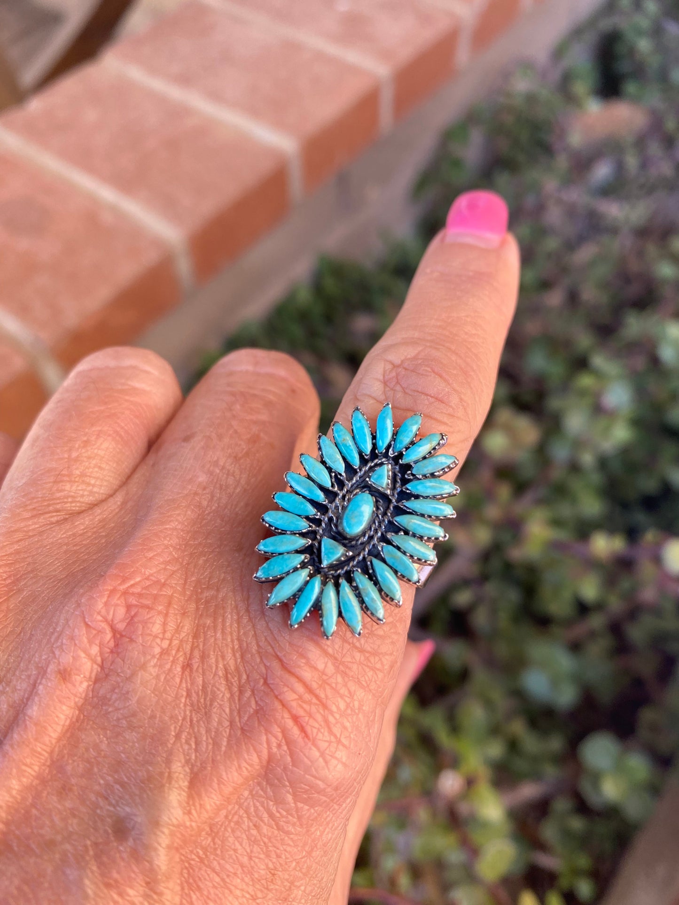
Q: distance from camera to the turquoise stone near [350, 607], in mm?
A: approximately 150 millimeters
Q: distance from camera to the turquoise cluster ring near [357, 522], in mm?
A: approximately 149 millimeters
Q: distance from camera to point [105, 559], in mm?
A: approximately 168 millimeters
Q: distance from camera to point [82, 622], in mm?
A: approximately 159 millimeters
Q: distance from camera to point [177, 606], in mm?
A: approximately 160 millimeters
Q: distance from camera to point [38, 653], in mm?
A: approximately 159 millimeters
